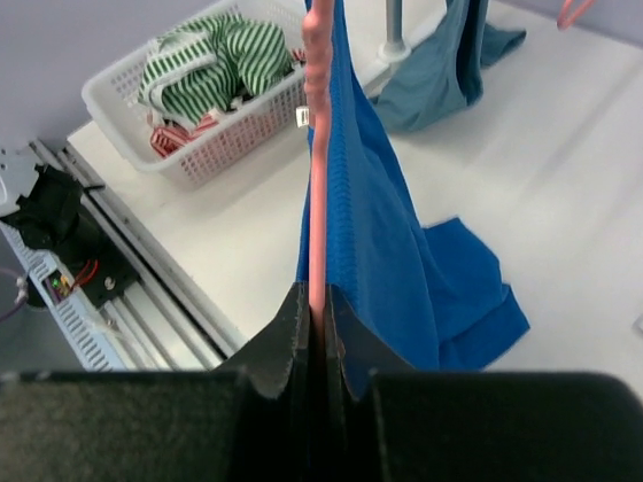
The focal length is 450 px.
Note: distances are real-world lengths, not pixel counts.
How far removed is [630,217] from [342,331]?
56.1cm

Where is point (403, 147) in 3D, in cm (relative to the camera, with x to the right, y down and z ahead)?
(11.7, -13.4, 64.1)

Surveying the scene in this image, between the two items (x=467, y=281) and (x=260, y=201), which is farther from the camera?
(x=260, y=201)

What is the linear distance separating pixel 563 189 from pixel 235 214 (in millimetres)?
431

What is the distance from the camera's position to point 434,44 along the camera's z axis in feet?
2.221

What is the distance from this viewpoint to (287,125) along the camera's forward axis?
0.692m

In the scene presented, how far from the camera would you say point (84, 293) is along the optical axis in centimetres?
60.0

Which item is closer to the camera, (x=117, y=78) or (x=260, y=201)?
(x=260, y=201)

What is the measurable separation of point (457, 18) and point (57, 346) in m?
0.609

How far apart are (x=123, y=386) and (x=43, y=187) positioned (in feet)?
1.946

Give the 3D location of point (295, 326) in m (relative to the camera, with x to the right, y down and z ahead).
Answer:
(-0.006, 0.019, 0.101)

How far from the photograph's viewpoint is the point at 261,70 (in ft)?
1.982

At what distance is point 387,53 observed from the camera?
71.0cm

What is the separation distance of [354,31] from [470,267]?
1.708 ft

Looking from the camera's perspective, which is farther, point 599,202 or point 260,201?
point 260,201

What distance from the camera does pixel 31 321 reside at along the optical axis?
60.7 cm

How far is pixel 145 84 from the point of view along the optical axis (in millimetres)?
584

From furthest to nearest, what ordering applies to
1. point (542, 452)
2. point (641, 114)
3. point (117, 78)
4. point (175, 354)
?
1. point (117, 78)
2. point (641, 114)
3. point (175, 354)
4. point (542, 452)

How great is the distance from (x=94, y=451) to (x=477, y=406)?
0.088 feet

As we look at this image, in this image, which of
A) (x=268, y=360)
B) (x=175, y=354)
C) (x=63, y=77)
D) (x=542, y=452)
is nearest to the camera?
(x=542, y=452)

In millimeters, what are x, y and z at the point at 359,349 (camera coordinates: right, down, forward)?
(8, 21, 88)

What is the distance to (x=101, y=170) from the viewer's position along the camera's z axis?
0.733 m

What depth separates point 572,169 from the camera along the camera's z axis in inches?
22.53
